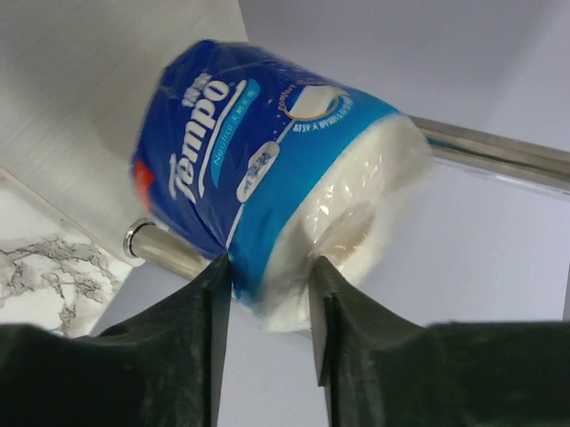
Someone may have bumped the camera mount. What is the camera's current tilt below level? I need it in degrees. 20°
